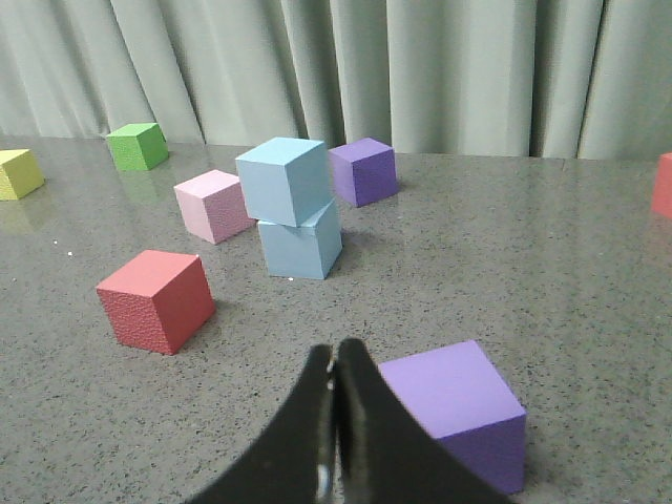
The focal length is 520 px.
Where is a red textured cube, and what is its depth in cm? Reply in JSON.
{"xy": [158, 299], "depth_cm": 40.8}
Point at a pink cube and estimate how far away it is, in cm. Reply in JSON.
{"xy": [211, 202], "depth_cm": 57.1}
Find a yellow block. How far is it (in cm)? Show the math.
Pixel: (22, 177)
Endpoints: (22, 149), (22, 196)
Apparent size = 196 - 149 = 47 px
Actual size ≈ 7.4 cm
Depth = focal length × actual size / apparent size = 520 × 7.4 / 47 = 81.9 cm
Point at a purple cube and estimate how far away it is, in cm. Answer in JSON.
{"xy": [454, 391], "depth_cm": 28.2}
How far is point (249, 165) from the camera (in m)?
0.462
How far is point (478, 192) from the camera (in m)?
0.622
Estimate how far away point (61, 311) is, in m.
0.510
